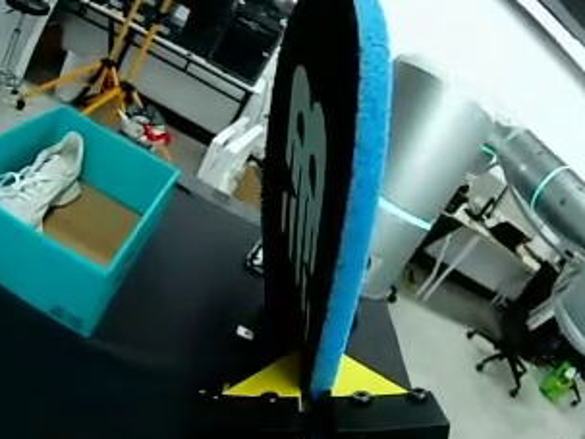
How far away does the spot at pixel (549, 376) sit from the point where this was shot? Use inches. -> Around 116.8 inches
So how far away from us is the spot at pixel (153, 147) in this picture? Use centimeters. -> Around 226.6 centimeters
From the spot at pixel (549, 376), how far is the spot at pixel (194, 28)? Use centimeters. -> Around 391.8 centimeters
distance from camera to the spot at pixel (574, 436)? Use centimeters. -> Around 250.0 centimeters
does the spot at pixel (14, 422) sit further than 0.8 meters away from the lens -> Nope
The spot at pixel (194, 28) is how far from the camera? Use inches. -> Around 82.2 inches
